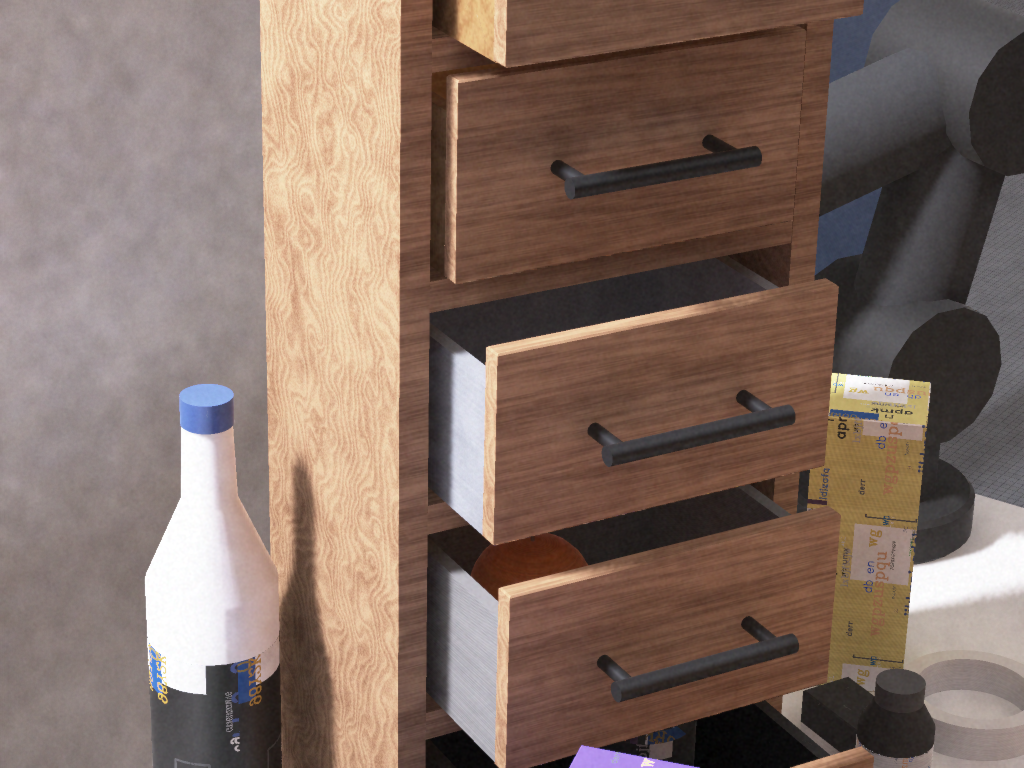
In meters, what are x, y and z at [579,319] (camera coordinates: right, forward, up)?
(0.040, 1.535, 0.038)

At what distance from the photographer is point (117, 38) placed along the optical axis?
1.807 meters

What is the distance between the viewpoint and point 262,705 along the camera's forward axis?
1502 millimetres

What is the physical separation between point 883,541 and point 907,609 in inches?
2.06

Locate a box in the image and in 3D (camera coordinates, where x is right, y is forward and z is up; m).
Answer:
(872, 517), at (0.235, 1.698, -0.087)

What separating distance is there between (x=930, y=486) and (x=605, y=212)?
656 mm

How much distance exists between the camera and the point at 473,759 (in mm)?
1536

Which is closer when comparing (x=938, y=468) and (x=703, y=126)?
(x=703, y=126)

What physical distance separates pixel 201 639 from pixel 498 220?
317 millimetres

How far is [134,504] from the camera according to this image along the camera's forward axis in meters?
1.955

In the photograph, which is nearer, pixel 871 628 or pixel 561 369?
pixel 561 369

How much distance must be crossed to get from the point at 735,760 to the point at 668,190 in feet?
1.261

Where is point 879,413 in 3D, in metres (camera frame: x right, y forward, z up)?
(0.237, 1.680, -0.019)

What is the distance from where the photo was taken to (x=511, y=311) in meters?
1.509

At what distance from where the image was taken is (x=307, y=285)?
1.430 meters

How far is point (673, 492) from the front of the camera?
4.561ft

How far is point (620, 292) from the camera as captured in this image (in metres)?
1.543

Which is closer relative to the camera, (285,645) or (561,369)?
(561,369)
